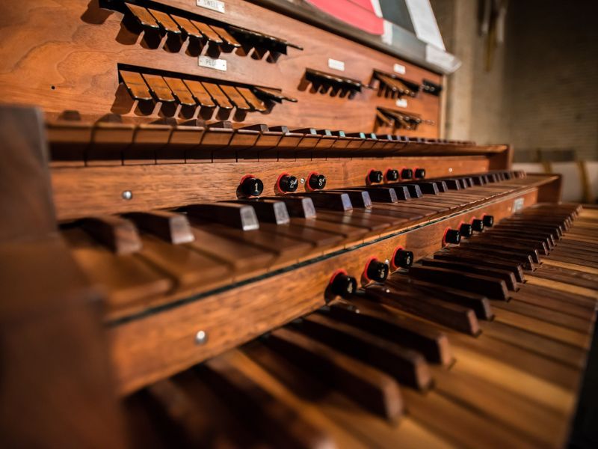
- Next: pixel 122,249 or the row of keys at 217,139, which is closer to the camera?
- pixel 122,249
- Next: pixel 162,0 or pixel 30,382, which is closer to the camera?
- pixel 30,382
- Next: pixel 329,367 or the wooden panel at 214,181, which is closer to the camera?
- pixel 329,367
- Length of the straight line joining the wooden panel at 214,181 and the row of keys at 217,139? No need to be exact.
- around 0.07m
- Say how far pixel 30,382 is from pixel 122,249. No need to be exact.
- around 0.13m
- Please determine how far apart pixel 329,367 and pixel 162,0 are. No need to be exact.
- around 0.56m
